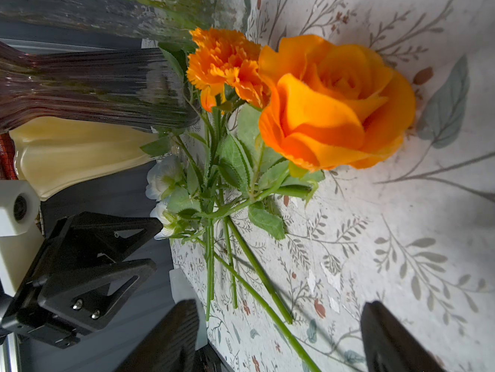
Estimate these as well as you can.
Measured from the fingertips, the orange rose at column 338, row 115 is three inches away.
